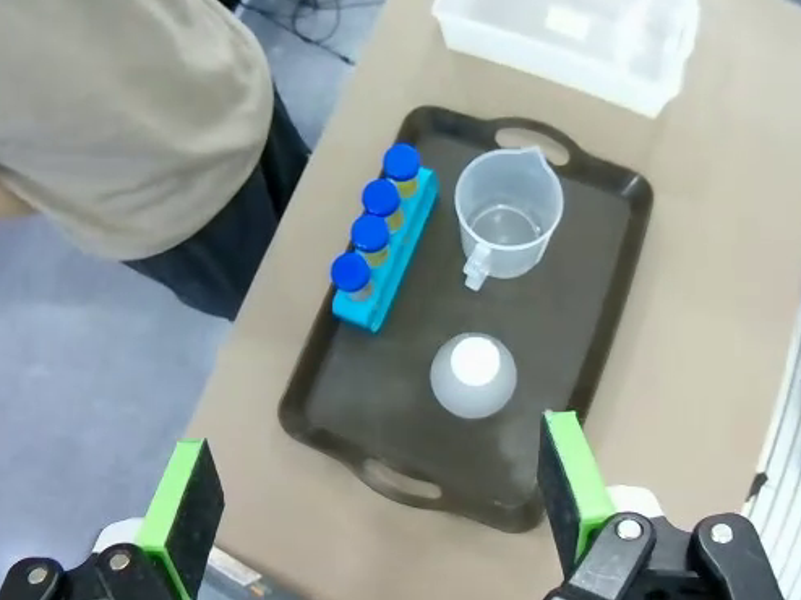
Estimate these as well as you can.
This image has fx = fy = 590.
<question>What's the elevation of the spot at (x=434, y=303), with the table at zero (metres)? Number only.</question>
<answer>0.000</answer>
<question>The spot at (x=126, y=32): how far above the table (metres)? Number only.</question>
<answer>0.224</answer>
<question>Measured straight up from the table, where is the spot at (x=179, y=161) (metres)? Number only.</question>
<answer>0.074</answer>
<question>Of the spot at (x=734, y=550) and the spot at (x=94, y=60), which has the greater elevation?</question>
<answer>spot at (x=734, y=550)</answer>
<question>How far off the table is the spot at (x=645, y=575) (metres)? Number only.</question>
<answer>0.502</answer>
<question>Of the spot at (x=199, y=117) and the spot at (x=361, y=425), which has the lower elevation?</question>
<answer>spot at (x=361, y=425)</answer>
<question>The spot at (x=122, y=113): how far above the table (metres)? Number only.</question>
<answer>0.173</answer>
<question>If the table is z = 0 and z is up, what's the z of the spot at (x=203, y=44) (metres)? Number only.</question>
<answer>0.115</answer>
